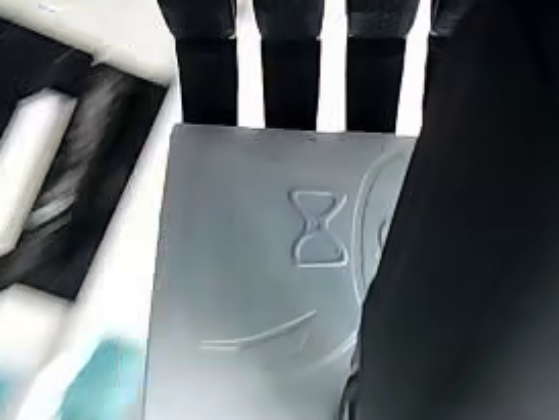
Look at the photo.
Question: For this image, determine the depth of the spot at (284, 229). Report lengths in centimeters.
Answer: Approximately 12.6 centimeters.

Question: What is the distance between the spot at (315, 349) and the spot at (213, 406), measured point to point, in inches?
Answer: Approximately 0.8 inches.

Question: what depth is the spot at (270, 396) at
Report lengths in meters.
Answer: Approximately 0.117 meters.

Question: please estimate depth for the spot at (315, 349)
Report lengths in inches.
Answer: Approximately 4.6 inches.

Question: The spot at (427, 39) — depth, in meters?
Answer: Approximately 0.133 meters.

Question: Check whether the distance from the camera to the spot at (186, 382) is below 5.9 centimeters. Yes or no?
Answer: No.

